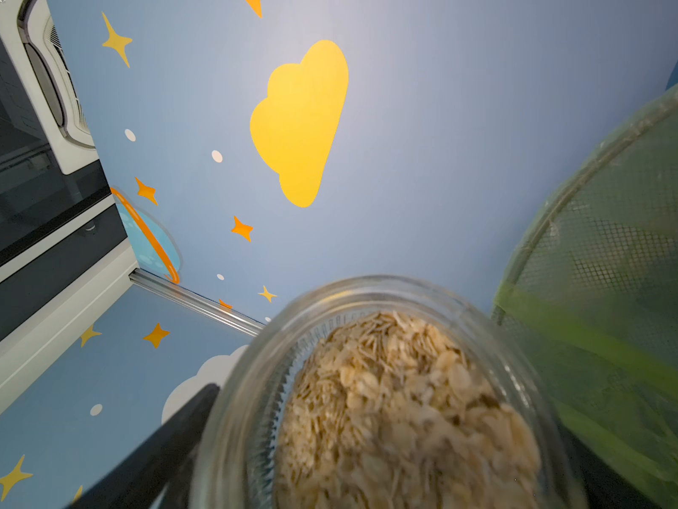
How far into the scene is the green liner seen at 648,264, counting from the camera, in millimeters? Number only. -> 186
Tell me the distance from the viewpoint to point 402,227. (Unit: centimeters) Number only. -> 48.3
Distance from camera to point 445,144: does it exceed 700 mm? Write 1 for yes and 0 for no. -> 0
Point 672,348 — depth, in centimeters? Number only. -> 19.3
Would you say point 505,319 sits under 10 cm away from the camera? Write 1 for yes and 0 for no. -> 0
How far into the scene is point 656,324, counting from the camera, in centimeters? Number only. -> 19.5
